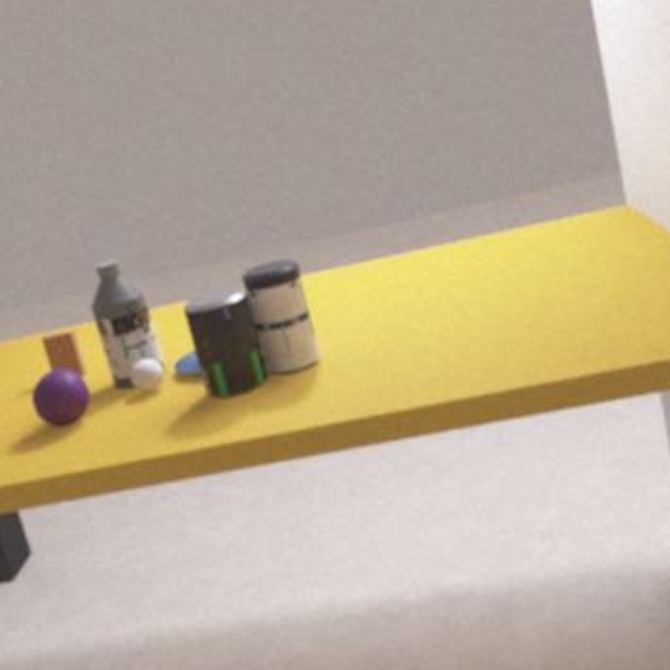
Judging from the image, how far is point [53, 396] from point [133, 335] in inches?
6
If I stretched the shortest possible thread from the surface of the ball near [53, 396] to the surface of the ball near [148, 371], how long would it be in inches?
2
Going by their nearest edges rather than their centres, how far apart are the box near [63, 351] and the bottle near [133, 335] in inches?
3
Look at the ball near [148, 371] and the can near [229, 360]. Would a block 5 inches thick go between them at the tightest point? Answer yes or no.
No.
